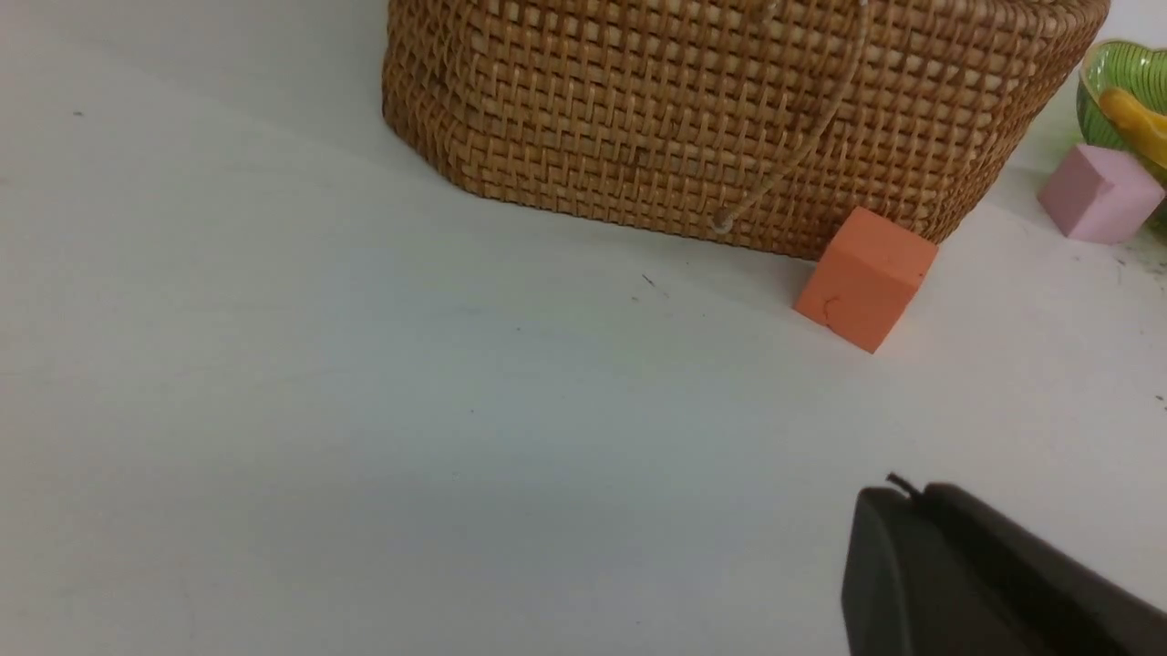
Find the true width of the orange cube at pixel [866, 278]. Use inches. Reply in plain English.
The orange cube at pixel [866, 278] has a width of 1.4 inches.
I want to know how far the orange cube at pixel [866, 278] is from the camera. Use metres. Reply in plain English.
The orange cube at pixel [866, 278] is at a depth of 0.301 metres.
